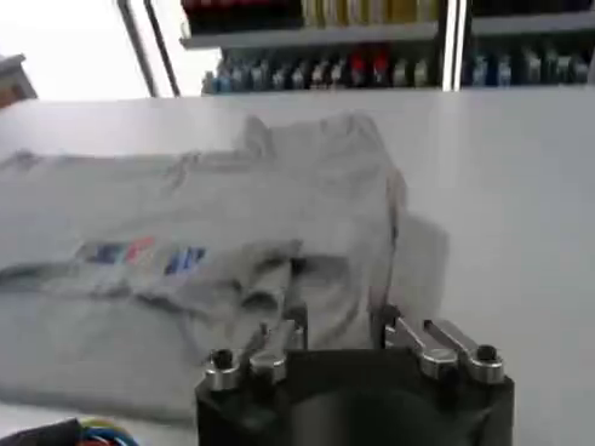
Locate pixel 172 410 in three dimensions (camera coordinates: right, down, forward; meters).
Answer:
(-0.078, 0.118, 0.257)

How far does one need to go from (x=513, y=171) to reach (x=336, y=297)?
0.251 metres

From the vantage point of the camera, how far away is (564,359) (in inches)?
9.34

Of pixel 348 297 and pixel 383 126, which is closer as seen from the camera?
pixel 348 297

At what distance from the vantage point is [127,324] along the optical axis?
1.059ft

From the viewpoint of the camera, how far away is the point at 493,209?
1.190 ft

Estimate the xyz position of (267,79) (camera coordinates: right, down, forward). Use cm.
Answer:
(-10.8, -52.5, 149.3)

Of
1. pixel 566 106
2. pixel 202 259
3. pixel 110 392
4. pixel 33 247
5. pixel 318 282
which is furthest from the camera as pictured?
pixel 566 106

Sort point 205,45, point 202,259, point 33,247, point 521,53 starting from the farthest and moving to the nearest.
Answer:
point 205,45 > point 521,53 > point 33,247 > point 202,259

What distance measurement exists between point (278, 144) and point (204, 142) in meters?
0.112

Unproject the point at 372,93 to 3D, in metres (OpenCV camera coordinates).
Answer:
(0.119, -0.203, 0.628)

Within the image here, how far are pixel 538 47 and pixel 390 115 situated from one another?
1.087 meters

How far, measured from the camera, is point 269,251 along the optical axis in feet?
1.122

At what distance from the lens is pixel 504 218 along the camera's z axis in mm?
350

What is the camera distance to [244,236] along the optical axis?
382 millimetres

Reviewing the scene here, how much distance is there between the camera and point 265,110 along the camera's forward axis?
2.070 feet

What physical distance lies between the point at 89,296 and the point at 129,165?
24.1 centimetres

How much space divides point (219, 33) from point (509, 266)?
137.8cm

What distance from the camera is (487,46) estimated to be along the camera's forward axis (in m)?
1.363

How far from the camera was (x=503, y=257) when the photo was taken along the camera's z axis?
0.312 meters

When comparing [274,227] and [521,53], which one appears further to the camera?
[521,53]

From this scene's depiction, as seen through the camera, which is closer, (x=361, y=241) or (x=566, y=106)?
(x=361, y=241)

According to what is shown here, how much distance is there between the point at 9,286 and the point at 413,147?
436mm
